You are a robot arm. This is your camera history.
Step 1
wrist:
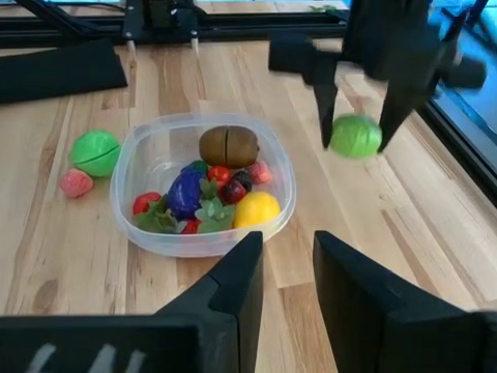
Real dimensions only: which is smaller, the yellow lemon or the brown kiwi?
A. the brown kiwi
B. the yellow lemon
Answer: B. the yellow lemon
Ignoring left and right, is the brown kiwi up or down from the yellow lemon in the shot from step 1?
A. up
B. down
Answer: A. up
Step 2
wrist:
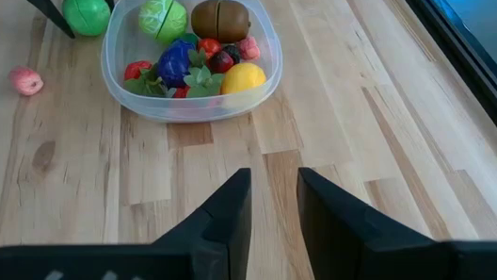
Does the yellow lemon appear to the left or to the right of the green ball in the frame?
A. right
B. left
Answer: A. right
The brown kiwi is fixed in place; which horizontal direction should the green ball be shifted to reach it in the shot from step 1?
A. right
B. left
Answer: A. right
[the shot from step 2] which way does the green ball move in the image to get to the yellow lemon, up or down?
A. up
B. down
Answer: B. down
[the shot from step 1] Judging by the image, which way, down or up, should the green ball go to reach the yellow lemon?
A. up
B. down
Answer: B. down
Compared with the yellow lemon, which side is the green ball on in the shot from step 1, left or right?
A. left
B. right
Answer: A. left
